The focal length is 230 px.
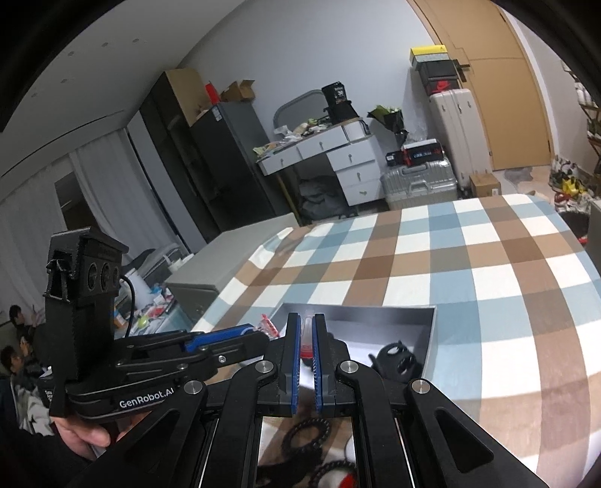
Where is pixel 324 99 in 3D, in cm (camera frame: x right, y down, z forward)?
(15.4, -139.8, 165.0)

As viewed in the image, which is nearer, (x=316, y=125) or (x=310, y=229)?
(x=310, y=229)

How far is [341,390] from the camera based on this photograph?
70 mm

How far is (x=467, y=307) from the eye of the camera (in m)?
0.221

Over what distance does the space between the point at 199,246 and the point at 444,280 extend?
10.466ft

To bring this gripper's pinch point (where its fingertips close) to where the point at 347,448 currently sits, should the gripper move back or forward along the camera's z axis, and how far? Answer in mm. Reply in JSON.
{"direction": "forward", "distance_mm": 19}

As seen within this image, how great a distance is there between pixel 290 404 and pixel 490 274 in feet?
1.002

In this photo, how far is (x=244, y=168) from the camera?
1913 mm

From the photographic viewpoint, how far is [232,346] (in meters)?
0.142

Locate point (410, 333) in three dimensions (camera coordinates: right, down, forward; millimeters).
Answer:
(103, 72, 206)

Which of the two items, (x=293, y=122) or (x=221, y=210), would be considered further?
(x=221, y=210)

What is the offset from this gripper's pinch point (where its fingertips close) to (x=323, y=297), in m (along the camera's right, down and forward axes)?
(0.026, 0.023, 0.236)

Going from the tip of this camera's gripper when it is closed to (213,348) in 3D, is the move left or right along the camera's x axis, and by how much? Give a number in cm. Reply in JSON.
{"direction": "left", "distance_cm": 6.3}

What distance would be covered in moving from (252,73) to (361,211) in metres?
1.802

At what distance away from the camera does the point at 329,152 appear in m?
1.576

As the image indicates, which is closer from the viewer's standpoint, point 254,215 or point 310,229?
point 310,229

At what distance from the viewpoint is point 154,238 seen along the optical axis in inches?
113.20

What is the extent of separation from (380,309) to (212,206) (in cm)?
263.0

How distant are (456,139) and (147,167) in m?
3.464

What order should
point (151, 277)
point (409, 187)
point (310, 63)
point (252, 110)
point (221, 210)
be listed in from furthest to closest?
1. point (221, 210)
2. point (252, 110)
3. point (310, 63)
4. point (151, 277)
5. point (409, 187)

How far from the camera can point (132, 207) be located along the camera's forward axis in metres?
2.597

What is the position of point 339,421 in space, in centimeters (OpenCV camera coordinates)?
(3.1, 15.4, 18.2)

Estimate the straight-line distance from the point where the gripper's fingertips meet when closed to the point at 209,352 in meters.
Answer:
0.066

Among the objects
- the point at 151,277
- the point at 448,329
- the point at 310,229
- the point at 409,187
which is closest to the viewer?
the point at 448,329

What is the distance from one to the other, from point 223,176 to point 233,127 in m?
0.524

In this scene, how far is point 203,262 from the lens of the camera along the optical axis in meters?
0.705

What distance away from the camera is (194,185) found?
2.400 metres
